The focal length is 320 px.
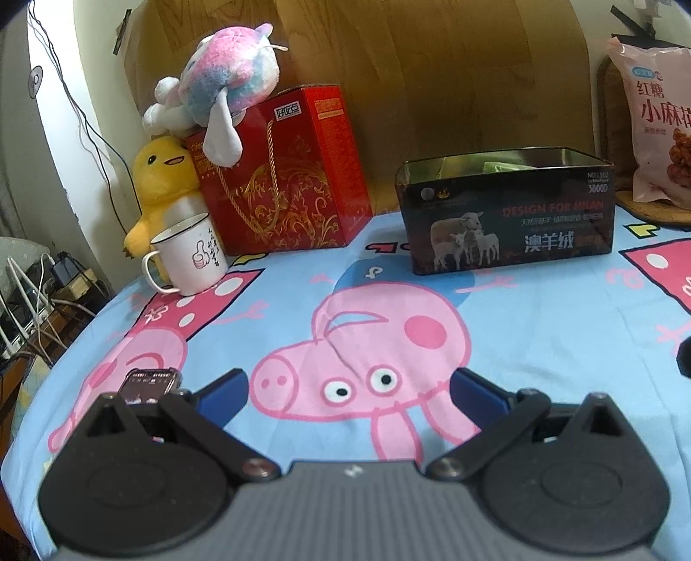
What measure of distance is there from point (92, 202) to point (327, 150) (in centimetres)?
55.6

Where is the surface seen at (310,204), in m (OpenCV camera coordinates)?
(-0.052, -0.110, 0.370)

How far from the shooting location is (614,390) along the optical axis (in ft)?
0.435

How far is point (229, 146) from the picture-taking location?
1.036 ft

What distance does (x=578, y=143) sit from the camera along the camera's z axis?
34.2 cm

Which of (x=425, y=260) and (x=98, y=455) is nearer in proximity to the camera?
(x=98, y=455)

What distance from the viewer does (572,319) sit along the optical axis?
0.186 m

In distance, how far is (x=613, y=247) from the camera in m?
0.237

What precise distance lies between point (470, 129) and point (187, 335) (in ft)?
1.428

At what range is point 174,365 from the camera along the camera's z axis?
0.859 ft

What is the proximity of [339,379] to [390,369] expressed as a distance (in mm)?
34

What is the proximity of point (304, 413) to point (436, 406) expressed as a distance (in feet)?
0.262

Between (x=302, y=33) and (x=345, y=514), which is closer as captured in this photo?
(x=345, y=514)

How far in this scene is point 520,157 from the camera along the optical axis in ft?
1.026

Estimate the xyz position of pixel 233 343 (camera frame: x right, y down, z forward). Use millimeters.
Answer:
(-106, 41, 268)

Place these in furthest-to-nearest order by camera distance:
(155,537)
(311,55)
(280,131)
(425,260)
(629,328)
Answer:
(311,55)
(280,131)
(425,260)
(629,328)
(155,537)

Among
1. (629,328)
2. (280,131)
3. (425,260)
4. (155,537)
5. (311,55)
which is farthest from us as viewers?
(311,55)

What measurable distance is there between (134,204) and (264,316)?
21.79 inches

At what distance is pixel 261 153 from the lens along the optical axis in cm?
35.0

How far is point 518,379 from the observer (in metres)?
0.165

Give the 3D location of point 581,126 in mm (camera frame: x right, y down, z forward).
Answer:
(326, -243, 325)

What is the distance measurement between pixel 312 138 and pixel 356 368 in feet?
0.822

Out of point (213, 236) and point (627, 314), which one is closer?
point (627, 314)
